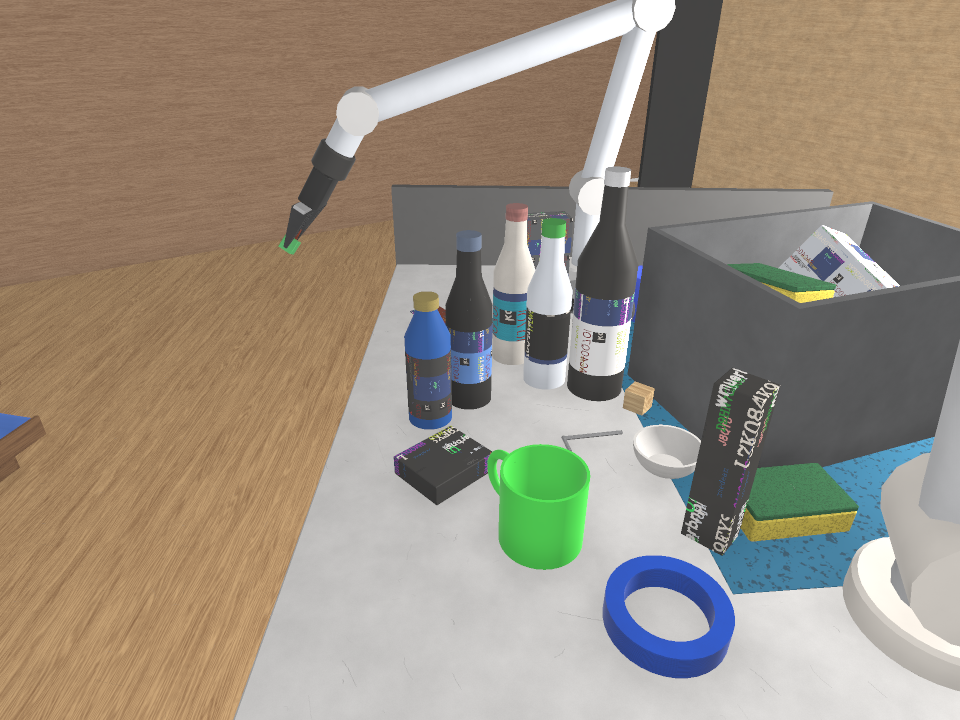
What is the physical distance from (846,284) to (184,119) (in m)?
3.493

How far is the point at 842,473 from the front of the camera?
0.738 meters

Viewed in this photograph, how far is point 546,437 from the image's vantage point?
0.795 meters

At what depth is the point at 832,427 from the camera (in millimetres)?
716

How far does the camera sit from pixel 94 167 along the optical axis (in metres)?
3.258

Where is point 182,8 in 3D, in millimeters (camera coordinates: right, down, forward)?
(-1479, -1747, 3173)

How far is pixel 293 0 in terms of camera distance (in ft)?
11.217

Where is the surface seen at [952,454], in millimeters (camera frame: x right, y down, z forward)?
(346, 69, 468)

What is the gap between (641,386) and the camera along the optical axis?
0.846 metres

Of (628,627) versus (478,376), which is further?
(478,376)

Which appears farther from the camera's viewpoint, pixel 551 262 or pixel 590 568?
pixel 551 262

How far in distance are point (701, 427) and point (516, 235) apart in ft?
1.136

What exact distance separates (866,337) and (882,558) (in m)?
0.222

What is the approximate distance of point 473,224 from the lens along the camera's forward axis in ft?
4.345

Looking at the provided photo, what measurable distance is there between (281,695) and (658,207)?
1.113 meters

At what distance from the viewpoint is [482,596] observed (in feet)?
1.915

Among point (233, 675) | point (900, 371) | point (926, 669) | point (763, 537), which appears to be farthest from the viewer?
point (233, 675)
